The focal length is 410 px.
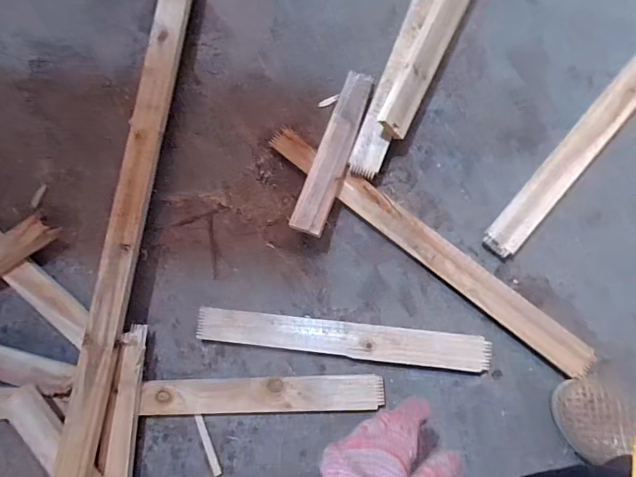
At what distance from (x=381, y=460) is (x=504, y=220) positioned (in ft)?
1.031

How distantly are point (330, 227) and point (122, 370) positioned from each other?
314 millimetres

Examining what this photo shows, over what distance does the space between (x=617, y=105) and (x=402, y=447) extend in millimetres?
467

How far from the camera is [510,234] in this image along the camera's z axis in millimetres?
486

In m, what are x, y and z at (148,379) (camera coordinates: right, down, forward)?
(-0.216, 0.180, 0.520)

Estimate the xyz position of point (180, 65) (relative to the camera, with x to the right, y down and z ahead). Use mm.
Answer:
(-197, -247, 583)

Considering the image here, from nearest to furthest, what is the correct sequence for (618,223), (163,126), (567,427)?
(567,427)
(618,223)
(163,126)

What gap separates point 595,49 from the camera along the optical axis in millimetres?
513

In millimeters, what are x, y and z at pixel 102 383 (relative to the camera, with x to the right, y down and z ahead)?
(-259, 174, 490)

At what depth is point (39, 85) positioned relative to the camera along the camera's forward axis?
0.619 meters

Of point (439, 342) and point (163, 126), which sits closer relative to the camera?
point (439, 342)

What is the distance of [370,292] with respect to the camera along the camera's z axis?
0.513 meters

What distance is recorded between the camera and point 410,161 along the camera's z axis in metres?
0.529

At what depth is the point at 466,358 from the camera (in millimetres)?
480

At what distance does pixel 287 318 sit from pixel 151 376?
192 mm

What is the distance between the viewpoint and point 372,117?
513 mm

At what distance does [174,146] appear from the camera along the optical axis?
0.567 meters

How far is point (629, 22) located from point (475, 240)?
33.4cm

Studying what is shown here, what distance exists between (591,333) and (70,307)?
646 millimetres

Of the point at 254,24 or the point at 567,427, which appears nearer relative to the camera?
the point at 567,427

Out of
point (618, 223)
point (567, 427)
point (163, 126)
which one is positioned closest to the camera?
point (567, 427)

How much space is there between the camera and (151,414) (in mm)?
514
